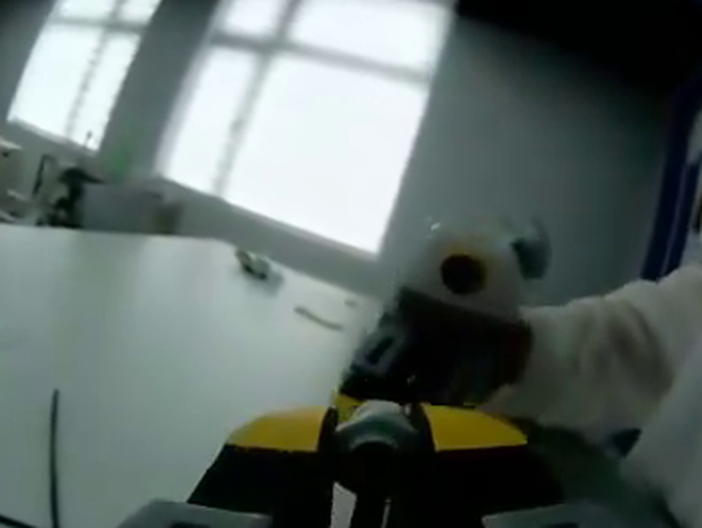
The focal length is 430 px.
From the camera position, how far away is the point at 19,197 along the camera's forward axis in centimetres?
184.3

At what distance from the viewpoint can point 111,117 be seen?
275.0cm

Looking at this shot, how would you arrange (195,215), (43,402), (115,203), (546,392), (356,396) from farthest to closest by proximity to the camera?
1. (195,215)
2. (115,203)
3. (43,402)
4. (546,392)
5. (356,396)

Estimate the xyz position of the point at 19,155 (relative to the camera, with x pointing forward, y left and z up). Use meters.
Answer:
(2.447, 2.565, 0.732)

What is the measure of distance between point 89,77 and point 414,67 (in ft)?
8.637

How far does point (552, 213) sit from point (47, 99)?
162.20 inches

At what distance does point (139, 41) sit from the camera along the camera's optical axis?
268.6cm

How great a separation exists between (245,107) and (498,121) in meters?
1.586

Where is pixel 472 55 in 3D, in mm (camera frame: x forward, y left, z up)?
(2249, -724, 1239)

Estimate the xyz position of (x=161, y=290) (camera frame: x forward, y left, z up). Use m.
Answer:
(1.070, 0.511, -0.080)

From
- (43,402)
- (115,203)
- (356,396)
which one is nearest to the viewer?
(356,396)

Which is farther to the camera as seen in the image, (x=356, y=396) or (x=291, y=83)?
(x=291, y=83)

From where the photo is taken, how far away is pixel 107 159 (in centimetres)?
276.9

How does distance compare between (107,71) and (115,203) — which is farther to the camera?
(107,71)

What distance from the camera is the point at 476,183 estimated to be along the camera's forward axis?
2294mm

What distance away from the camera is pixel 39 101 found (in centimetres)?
290.9

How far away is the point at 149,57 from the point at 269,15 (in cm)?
100.5

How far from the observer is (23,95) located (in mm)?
2949

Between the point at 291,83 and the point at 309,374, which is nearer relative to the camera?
the point at 309,374

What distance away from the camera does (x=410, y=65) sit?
7.737ft

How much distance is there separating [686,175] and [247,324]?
2.254 meters

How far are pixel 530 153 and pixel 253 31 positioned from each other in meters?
1.977

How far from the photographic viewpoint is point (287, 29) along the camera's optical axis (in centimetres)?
247.8
